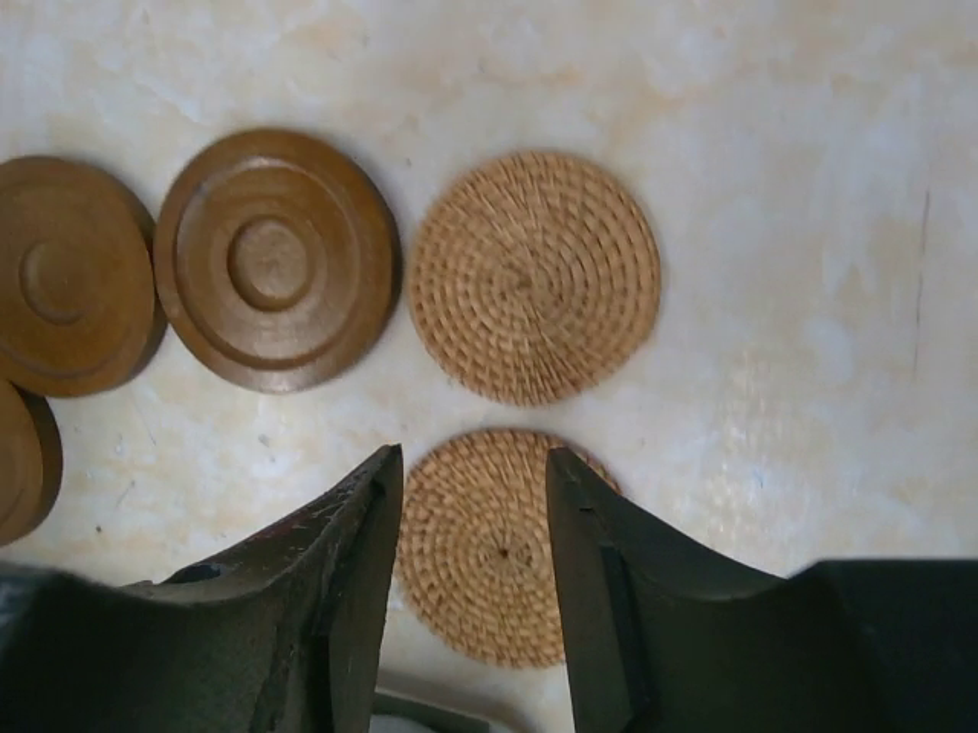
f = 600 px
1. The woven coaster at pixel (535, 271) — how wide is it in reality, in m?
Something like 0.098 m.
